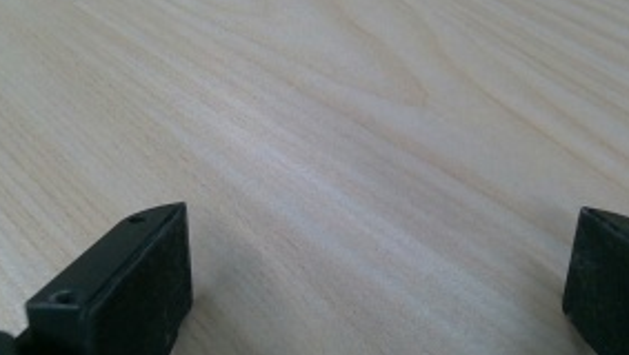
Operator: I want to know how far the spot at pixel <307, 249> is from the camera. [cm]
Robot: About 10.9 centimeters.
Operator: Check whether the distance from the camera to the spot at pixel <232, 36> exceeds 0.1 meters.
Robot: yes
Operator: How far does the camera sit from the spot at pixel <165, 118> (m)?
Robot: It's about 0.129 meters away.
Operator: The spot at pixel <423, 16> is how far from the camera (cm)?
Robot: That's 14.6 centimeters.
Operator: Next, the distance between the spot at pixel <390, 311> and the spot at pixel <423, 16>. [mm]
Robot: Estimated: 91 millimeters.
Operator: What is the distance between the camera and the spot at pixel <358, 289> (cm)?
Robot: Approximately 10.4 centimeters.
